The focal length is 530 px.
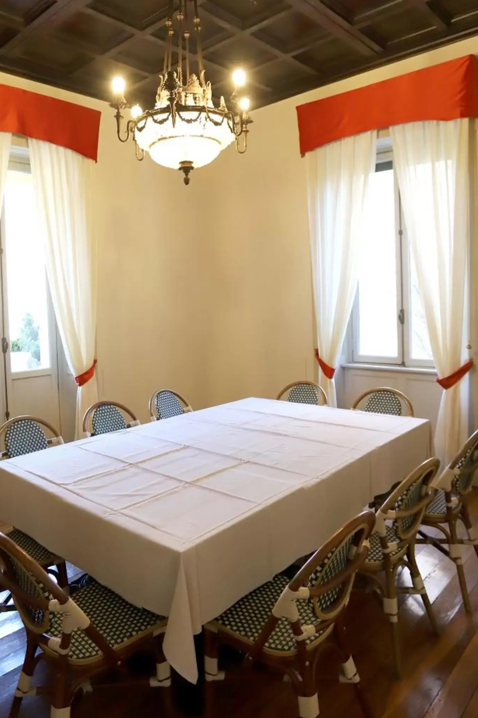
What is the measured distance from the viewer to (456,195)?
13.0 feet

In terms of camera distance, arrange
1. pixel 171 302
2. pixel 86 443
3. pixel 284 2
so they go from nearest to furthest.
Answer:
1. pixel 86 443
2. pixel 284 2
3. pixel 171 302

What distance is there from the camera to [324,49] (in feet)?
13.8

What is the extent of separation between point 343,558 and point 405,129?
3562 millimetres

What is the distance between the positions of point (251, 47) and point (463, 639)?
410 centimetres

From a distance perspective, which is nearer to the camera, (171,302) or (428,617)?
(428,617)

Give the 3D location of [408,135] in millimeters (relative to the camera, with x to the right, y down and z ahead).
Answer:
(1320, -1762, 4122)

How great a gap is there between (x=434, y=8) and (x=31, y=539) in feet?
13.8

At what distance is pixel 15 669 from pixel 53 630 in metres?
0.68

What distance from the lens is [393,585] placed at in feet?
7.18

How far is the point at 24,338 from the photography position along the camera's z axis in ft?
14.7

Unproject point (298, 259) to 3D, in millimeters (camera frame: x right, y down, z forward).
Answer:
(550, -947, 4975)

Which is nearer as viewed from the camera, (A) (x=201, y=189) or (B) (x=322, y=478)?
(B) (x=322, y=478)

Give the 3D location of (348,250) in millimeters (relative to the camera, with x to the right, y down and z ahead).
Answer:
(929, -934, 4535)

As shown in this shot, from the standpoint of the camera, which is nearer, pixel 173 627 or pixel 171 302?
pixel 173 627

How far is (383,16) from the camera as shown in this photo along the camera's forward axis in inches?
145

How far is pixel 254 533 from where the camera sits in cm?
187

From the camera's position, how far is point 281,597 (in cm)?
158

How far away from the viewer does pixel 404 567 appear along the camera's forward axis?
3.00m

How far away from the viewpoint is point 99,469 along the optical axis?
7.65 ft

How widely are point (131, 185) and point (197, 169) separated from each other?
1015 mm

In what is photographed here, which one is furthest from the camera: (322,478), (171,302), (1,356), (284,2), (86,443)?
(171,302)

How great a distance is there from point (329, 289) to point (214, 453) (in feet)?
8.46
